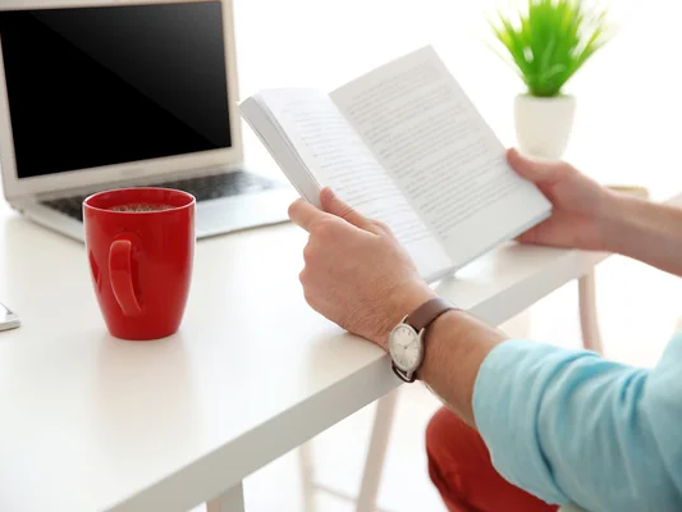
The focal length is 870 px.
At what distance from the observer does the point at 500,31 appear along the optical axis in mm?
1378

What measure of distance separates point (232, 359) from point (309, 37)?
1.29 metres

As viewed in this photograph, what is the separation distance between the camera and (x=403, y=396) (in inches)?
80.5

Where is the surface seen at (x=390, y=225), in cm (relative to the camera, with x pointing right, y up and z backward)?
(5, 3, -80)

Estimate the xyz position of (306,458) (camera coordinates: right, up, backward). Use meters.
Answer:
(-0.06, -0.37, -1.60)

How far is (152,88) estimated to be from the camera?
3.72 feet

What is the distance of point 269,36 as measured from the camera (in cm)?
177

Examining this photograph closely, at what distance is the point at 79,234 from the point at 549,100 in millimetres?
709

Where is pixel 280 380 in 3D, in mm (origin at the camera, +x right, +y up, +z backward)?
(-44, -92, -637)

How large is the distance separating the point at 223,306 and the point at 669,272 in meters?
0.49

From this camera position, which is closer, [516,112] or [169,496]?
[169,496]

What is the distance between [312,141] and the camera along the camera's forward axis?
0.79 metres

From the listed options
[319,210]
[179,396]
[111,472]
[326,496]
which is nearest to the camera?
[111,472]

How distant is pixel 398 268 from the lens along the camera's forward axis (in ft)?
2.39

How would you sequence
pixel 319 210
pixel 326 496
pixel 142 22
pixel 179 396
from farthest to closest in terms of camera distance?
pixel 326 496 → pixel 142 22 → pixel 319 210 → pixel 179 396

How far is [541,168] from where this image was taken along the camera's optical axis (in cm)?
94

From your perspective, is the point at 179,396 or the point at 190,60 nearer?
the point at 179,396

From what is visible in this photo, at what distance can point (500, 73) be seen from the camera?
85.6 inches

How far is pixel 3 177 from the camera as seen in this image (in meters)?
1.04

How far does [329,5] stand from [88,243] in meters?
1.30

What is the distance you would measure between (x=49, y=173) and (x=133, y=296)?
46cm

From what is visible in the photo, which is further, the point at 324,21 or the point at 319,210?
the point at 324,21

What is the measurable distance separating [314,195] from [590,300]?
76 centimetres
